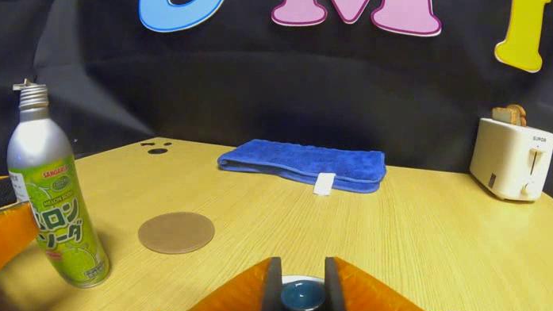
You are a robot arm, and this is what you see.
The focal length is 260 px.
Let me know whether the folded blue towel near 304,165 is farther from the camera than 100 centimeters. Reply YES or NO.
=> NO.
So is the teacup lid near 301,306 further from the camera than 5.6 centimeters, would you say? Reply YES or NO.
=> YES.
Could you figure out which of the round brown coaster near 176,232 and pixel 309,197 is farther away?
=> Pixel 309,197.
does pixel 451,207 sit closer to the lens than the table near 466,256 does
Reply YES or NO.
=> NO.
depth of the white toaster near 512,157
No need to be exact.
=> 33 centimeters.
